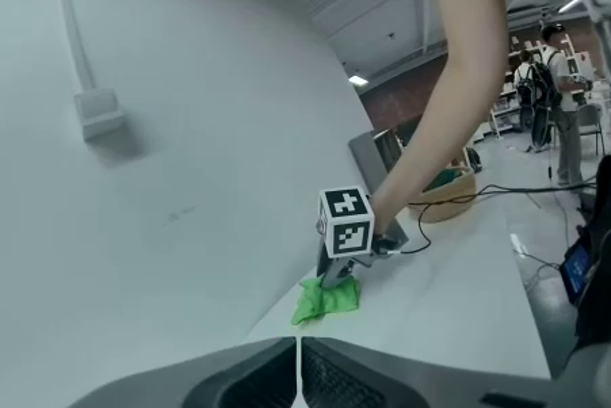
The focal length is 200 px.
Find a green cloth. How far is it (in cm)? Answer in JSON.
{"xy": [317, 301], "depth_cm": 39.5}
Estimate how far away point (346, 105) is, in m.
1.30
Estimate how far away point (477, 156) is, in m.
2.41
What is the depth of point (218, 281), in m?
0.43
